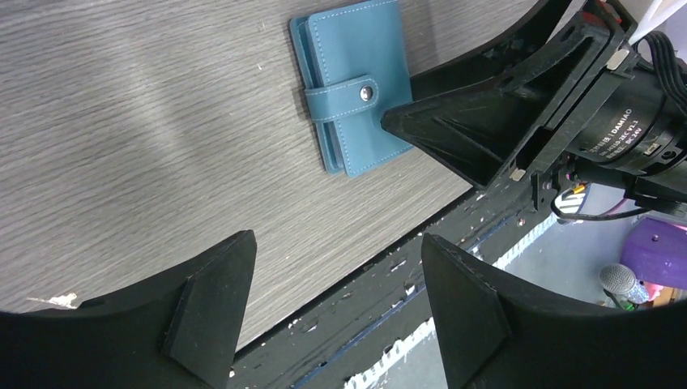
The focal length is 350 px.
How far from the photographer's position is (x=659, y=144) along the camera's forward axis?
0.189 m

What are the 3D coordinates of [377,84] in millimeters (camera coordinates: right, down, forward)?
(23, -74, 232)

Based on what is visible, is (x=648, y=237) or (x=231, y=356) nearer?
(x=231, y=356)

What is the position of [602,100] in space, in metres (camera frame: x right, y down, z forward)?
(0.128, -0.047, 0.171)

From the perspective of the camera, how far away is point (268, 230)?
0.241 metres

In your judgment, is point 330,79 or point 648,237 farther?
point 648,237

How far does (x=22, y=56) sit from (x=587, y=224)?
0.671 meters

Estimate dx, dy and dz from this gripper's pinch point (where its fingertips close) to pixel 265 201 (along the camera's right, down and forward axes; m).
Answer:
(-0.049, -0.014, 0.084)

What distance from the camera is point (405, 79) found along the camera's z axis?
24.6 cm

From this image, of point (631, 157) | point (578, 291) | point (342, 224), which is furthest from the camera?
point (578, 291)

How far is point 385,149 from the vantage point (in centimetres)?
24.9

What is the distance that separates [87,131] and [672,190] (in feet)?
1.600

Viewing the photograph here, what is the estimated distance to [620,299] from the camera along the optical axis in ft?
2.227

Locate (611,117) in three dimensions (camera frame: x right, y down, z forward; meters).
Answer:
(0.144, -0.042, 0.187)

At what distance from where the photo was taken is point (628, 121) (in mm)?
187

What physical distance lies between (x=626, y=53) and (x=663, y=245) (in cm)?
68.5

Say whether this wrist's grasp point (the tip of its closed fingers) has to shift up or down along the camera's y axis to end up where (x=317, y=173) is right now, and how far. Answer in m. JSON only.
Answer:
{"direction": "up", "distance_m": 0.034}

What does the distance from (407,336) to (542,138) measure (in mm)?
243

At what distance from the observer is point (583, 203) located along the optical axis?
1.696ft

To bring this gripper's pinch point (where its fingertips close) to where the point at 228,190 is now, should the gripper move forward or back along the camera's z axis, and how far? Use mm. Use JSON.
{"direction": "forward", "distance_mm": 68}

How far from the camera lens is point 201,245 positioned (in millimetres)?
217

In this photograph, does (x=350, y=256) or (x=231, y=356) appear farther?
(x=350, y=256)

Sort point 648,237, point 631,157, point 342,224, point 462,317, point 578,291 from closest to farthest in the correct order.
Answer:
point 462,317 < point 631,157 < point 342,224 < point 578,291 < point 648,237

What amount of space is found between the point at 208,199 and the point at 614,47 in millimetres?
220

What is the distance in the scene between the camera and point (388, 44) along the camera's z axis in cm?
23.0

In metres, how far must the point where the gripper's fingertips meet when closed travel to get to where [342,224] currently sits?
0.127
